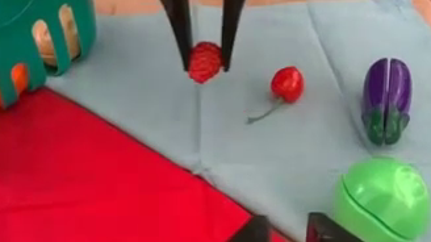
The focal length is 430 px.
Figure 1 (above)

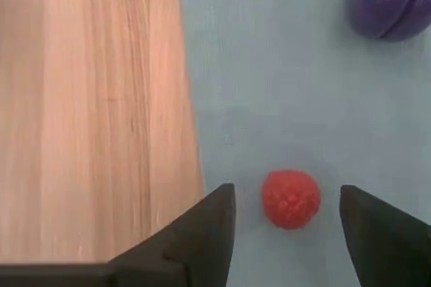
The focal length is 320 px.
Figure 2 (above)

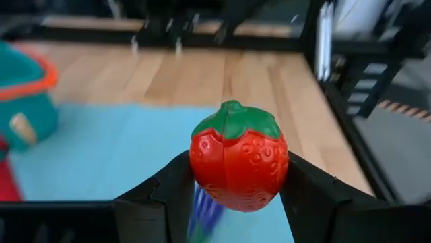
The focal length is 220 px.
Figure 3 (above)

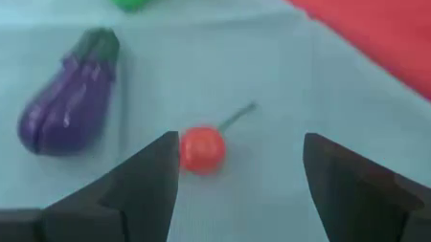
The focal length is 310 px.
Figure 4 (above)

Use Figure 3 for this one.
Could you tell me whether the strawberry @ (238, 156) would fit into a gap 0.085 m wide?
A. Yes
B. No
A.
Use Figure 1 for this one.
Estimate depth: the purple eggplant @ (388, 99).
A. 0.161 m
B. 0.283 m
B.
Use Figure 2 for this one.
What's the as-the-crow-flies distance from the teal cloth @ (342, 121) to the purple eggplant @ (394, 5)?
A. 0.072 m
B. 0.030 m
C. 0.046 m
C.
